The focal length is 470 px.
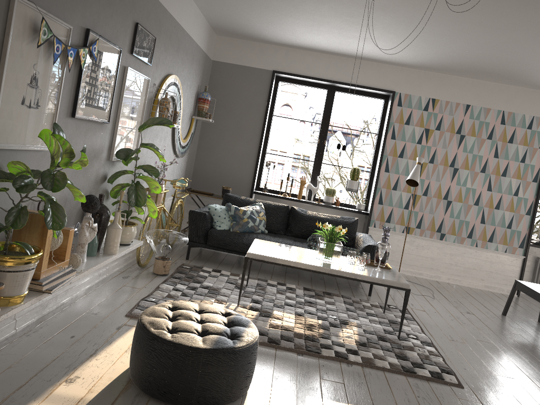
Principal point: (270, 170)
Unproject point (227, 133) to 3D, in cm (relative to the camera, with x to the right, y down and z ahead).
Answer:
(-65, -56, 705)

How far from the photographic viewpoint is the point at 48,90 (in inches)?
110

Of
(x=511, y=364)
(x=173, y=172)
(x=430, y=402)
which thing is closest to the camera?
(x=430, y=402)

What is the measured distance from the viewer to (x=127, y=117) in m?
4.10

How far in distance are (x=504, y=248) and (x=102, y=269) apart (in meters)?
5.59

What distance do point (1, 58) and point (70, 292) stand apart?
2.00m

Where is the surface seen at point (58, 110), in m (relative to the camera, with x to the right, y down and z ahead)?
(-1.33, -0.38, 2.94)

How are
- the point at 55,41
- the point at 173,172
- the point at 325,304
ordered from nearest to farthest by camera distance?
1. the point at 55,41
2. the point at 325,304
3. the point at 173,172

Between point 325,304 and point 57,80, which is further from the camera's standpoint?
point 325,304

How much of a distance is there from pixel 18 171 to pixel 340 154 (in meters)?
2.67

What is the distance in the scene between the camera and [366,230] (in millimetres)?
6912

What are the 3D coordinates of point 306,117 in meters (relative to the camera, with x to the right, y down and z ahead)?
(2.96, -4.27, 37.74)

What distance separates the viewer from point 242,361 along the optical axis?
8.33ft

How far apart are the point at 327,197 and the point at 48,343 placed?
476 cm

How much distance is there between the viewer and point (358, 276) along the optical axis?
4034mm

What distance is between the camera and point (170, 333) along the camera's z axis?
102 inches

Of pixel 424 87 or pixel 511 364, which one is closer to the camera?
pixel 511 364

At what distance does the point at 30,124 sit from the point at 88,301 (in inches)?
63.6

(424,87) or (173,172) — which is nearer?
(173,172)

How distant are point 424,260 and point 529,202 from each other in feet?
5.63

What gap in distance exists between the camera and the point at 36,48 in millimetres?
2607

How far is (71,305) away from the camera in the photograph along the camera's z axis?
3506 millimetres

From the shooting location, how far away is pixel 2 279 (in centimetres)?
231
